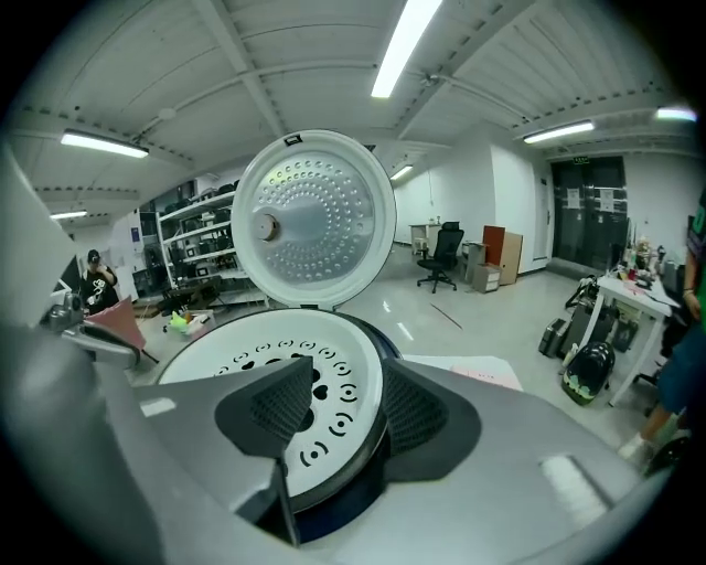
Q1. Report the depth value at pixel (400, 289).
(A) 2.68 metres
(B) 1.70 metres
A1. (A)

Q2. Report the depth value at pixel (430, 191).
(A) 3.58 metres
(B) 2.13 metres
(C) 6.02 metres
A2. (A)

Q3. Report the depth value at pixel (252, 299).
(A) 2.41 metres
(B) 1.52 metres
A3. (A)

Q4. Report the depth value at pixel (408, 178).
(A) 4.33 metres
(B) 2.94 metres
(C) 1.99 metres
(D) 6.39 metres
A4. (A)

Q5. Report the depth value at pixel (292, 298).
(A) 0.36 metres
(B) 0.26 metres
(C) 0.71 metres
(D) 0.51 metres
A5. (B)

Q6. Report the depth value at pixel (479, 352).
(A) 0.67 metres
(B) 3.71 metres
(C) 2.10 metres
(D) 1.19 metres
A6. (D)

